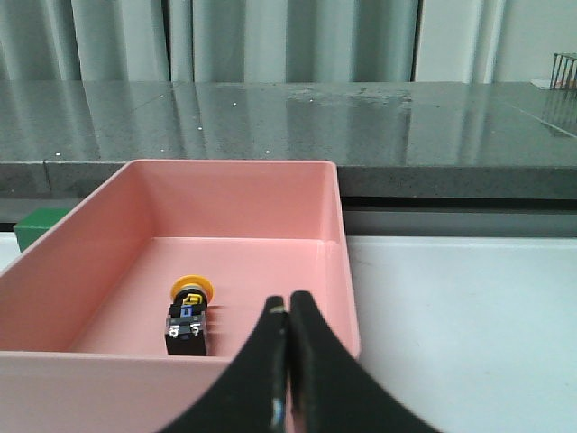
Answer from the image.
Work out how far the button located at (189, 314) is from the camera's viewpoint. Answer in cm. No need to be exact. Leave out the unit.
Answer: 35
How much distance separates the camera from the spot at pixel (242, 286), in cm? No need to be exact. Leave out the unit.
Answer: 45
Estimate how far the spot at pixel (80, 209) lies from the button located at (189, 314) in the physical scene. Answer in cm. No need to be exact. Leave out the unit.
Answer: 14
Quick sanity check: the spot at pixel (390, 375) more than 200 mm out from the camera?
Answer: yes
